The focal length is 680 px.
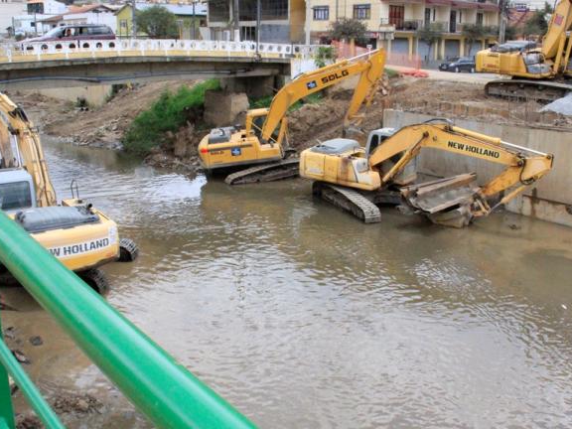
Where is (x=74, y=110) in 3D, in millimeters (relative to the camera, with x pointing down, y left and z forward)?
(-6398, 13006, 41895)

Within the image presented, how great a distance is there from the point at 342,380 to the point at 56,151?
2444cm

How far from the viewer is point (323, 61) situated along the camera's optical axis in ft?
110

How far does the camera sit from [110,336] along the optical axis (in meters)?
0.98

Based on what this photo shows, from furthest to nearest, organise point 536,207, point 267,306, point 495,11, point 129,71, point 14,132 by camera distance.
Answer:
1. point 495,11
2. point 129,71
3. point 536,207
4. point 14,132
5. point 267,306

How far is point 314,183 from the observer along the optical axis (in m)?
21.1

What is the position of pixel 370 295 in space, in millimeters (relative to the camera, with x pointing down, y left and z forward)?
(1623, -1704, 13549)

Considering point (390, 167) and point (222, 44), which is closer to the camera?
point (390, 167)

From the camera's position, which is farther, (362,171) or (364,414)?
(362,171)

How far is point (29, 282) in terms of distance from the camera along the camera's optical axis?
116 centimetres

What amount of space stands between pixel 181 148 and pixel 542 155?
1668 centimetres

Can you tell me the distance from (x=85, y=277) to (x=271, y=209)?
8.08 m

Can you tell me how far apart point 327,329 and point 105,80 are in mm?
18203

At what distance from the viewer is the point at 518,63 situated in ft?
78.0

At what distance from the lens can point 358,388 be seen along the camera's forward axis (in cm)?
999

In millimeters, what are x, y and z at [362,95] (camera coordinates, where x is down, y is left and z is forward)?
(-4228, -2744, 24075)

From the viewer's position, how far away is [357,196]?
19318 millimetres

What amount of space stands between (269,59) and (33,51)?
1149 centimetres

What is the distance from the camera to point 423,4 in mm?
49558

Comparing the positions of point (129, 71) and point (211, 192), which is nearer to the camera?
point (211, 192)

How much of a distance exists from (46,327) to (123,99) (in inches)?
1204

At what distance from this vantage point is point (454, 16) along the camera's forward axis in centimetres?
5249

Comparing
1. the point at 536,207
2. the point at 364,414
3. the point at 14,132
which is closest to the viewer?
the point at 364,414
